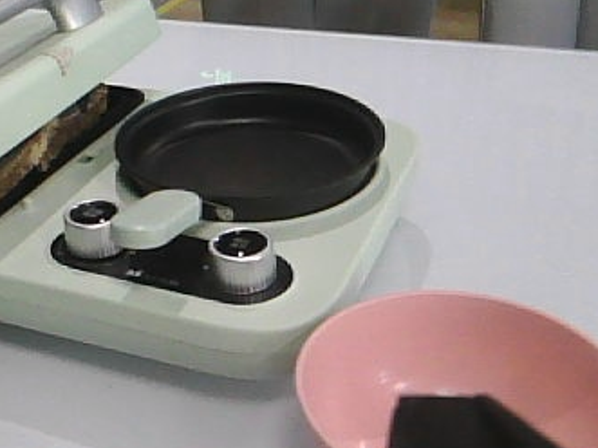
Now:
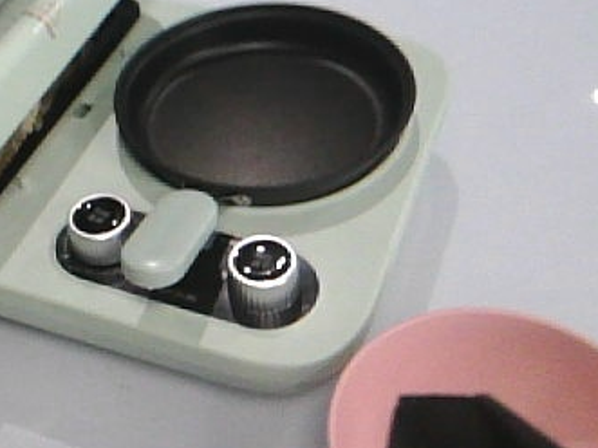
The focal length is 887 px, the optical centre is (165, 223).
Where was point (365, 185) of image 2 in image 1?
[338, 210]
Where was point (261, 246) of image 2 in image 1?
[240, 235]
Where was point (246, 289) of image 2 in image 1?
[225, 266]
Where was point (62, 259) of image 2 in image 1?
[56, 255]
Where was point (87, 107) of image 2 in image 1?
[91, 158]
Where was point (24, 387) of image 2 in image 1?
[9, 386]
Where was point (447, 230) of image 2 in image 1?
[423, 274]
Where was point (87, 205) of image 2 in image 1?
[83, 205]
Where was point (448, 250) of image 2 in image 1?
[424, 288]
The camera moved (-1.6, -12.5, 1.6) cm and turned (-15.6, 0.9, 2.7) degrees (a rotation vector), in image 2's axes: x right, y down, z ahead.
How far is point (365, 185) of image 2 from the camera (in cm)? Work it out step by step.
In image 1: (338, 210)
Lens distortion: small
Without the rotation = (338, 210) rotated by (15.6, -0.9, -2.7) degrees = (324, -47)
Disparity in y = -47 - 185 = -232 px
Pixels from centre = -47 - 223 = -270 px
Depth = (focal length · move down - pixels from centre · move ahead) / disparity = (887 · (-12.5) - (-270) · 1.6) / (-232) = (-11087.5 - (-432)) / (-232) = -10655.5 / (-232) = 45.9 cm
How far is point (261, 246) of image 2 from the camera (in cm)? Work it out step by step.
In image 1: (240, 235)
Lens distortion: small
Without the rotation = (240, 235) rotated by (15.6, -0.9, -2.7) degrees = (223, -15)
Disparity in y = -15 - 246 = -261 px
Pixels from centre = -15 - 223 = -238 px
Depth = (focal length · move down - pixels from centre · move ahead) / disparity = (887 · (-12.5) - (-238) · 1.6) / (-261) = (-11087.5 - (-380.8)) / (-261) = -10706.7 / (-261) = 41.0 cm
